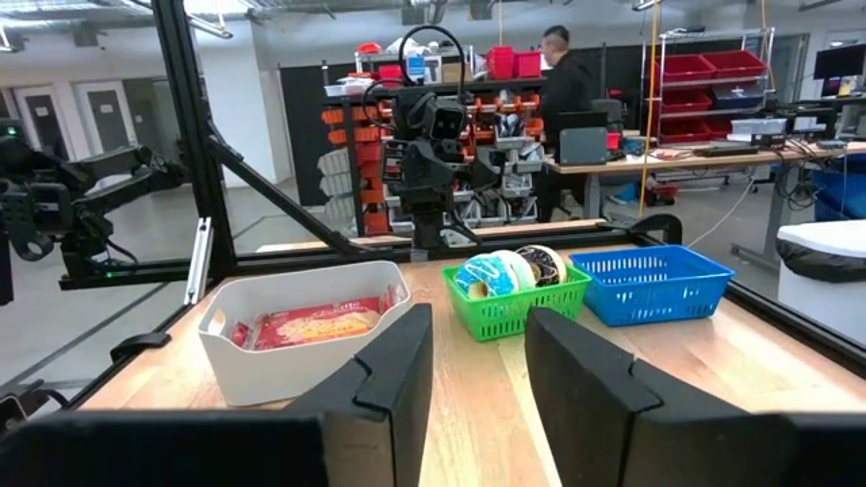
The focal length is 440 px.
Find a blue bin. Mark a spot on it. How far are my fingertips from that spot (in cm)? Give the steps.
Where the fingertips would meet: pixel (478, 320), depth ~ 10.9 cm
Blue bin: pixel (659, 283), depth ~ 47.1 cm
Ahead = object depth - fingertip depth = 47.1 - 10.9 = 36.2 cm
Right of the fingertips ~ 23.2 cm
Down from the fingertips ~ 2.2 cm
Total distance = sqrt(ahead**2 + right**2 + down**2) = sqrt(36.2**2 + 23.2**2 + 2.2**2) = 43.1 cm
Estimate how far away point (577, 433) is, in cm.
7.6
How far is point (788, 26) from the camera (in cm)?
451.7
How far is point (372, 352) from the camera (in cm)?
7.7
